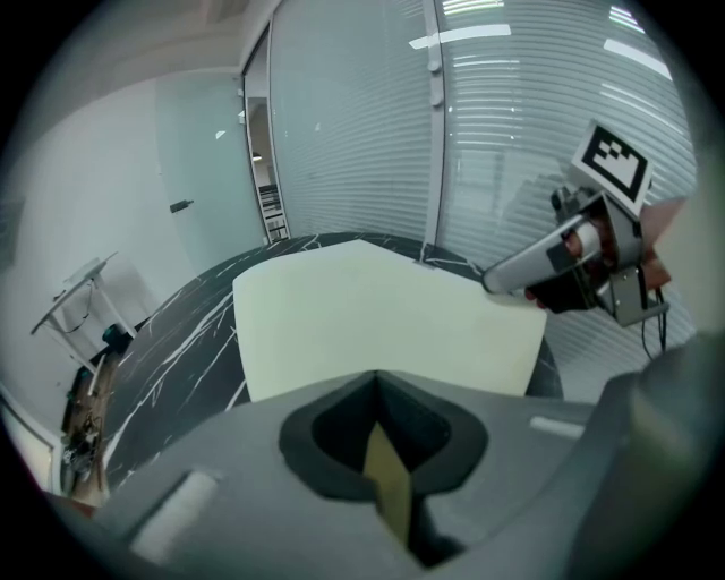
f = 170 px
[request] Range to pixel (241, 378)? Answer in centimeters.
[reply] Its depth is about 15.4cm.
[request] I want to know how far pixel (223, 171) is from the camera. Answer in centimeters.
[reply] Estimated at 120.3cm.
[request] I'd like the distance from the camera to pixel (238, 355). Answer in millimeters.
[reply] It's 180mm away.
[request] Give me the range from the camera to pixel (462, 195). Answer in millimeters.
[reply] About 373mm from the camera.
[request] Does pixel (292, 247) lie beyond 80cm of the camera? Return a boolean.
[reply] False
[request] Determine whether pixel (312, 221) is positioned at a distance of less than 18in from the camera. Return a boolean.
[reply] False
